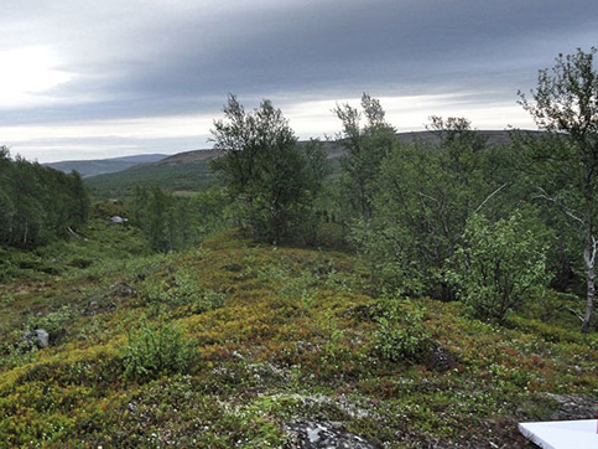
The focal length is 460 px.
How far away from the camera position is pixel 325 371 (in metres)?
11.1

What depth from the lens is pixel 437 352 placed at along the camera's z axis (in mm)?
12271

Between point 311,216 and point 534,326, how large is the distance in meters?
30.0

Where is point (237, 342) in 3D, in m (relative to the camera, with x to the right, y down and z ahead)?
(-1.77, 3.28, 13.00)

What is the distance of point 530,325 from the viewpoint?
702 inches

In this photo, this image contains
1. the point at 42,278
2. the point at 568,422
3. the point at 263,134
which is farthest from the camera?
the point at 263,134

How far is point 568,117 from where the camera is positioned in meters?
19.2

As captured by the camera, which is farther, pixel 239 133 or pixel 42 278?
pixel 239 133

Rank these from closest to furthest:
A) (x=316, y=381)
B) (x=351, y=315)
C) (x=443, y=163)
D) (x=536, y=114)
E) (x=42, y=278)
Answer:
1. (x=316, y=381)
2. (x=351, y=315)
3. (x=536, y=114)
4. (x=443, y=163)
5. (x=42, y=278)

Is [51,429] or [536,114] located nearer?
[51,429]

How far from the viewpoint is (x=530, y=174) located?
2107 cm

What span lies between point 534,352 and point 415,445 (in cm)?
739

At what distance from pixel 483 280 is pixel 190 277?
15364mm

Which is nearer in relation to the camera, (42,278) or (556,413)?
(556,413)

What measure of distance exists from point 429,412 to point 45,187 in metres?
68.8

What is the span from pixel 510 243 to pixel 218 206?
39.8 meters

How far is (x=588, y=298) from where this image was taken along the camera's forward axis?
21.1 m

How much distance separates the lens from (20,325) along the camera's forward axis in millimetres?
21823

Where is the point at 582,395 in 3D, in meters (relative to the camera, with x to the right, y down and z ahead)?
(6.07, 3.65, 11.01)

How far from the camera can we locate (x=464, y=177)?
27.3 meters

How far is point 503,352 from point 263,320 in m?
6.89

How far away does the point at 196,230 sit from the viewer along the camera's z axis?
63.2 m

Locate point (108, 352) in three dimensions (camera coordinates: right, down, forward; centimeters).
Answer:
(-486, 324, 1148)
